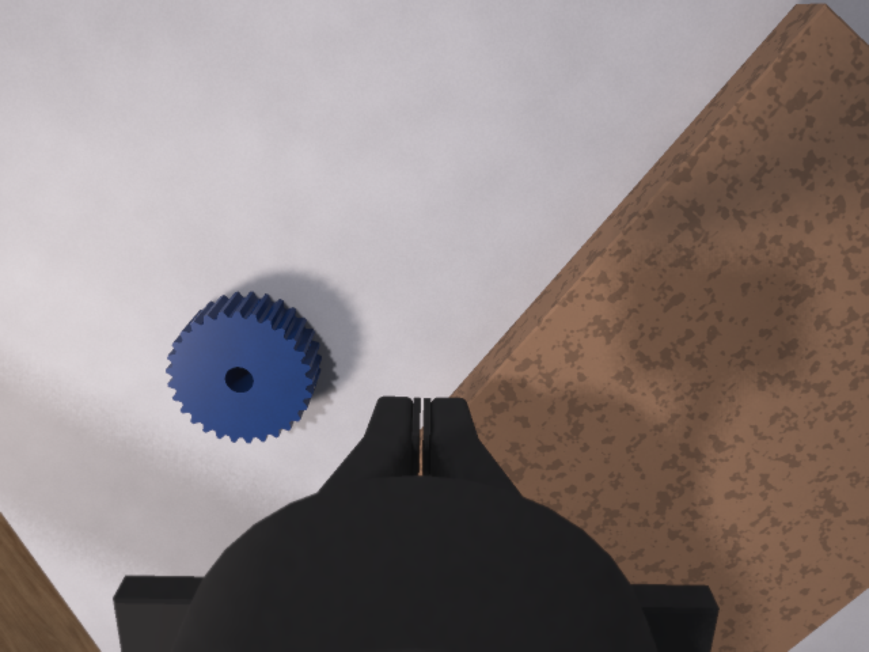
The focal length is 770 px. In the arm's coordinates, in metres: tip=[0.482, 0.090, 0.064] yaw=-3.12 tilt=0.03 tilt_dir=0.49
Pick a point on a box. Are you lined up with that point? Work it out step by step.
Box: at (716, 353)
Where the gripper would land: (431, 297)
Offset right in the image ≈ 0.093 m
Offset up in the image ≈ -0.009 m
Image right, in the arm's axes = (cos(yaw), sin(yaw)) = (cos(-3.12), sin(-3.12)) = (-1.000, -0.022)
Image up, in the arm's axes = (-sin(yaw), cos(yaw)) = (0.022, -1.000)
Move = offset right × image right + offset up × image up = 0.093 × (-1.000, -0.022) + (-0.009) × (0.022, -1.000) = (-0.093, 0.007) m
Target = tip + move = (0.482, 0.090) + (-0.093, 0.007) = (0.389, 0.097) m
Distance to move = √((-0.093)² + 0.007²) = 0.093 m
Lined up (within 0.02 m)? 0.093 ≥ 0.02, so no
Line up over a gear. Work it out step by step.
Gear: at (255, 348)
Where the gripper would land: (431, 297)
Offset right in the image ≈ -0.057 m
Offset up in the image ≈ -0.013 m
Image right, in the arm's axes = (cos(yaw), sin(yaw)) = (cos(-3.12), sin(-3.12)) = (-1.000, -0.022)
Image up, in the arm's axes = (-sin(yaw), cos(yaw)) = (0.022, -1.000)
Move = offset right × image right + offset up × image up = -0.057 × (-1.000, -0.022) + (-0.013) × (0.022, -1.000) = (0.057, 0.014) m
Target = tip + move = (0.482, 0.090) + (0.057, 0.014) = (0.539, 0.104) m
Distance to move = √(0.057² + 0.014²) = 0.059 m
Already lined up (within 0.02 m)? 0.059 ≥ 0.02, so no
